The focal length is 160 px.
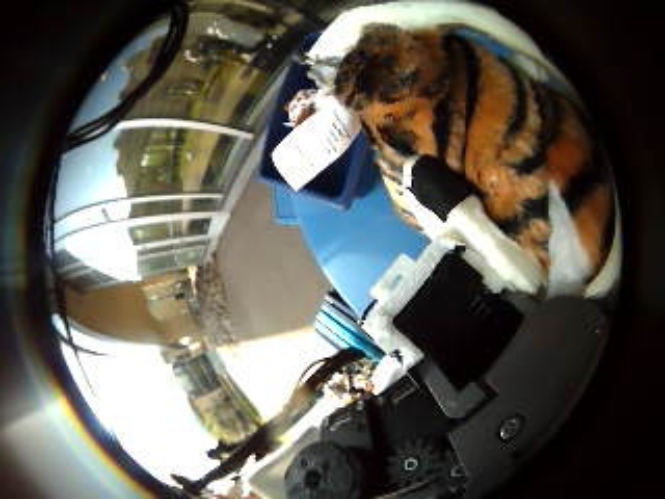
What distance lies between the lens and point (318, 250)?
0.367 m

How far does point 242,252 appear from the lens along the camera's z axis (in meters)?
2.352

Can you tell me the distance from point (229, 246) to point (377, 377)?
3.114 meters

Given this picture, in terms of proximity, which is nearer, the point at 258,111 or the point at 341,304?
the point at 341,304

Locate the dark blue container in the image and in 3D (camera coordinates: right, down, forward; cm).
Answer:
[333,181], at (0.3, -12.6, 30.4)

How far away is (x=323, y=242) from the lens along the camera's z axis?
0.356 m

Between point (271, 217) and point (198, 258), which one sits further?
point (198, 258)

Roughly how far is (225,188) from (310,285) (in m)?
1.818

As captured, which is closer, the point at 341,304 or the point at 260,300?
the point at 341,304

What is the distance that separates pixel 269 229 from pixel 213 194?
3.656ft

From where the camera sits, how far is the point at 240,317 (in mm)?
2991

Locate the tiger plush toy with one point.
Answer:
(489, 136)

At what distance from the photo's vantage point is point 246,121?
4.059 ft

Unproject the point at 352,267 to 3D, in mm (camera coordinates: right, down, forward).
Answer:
(41, 45, 320)

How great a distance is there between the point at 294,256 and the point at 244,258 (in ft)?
4.125

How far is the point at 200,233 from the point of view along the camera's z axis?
2.594 meters

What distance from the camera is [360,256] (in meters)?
0.305

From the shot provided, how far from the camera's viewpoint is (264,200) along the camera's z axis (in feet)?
5.811

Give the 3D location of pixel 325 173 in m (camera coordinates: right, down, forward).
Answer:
(-0.014, -0.148, 0.311)
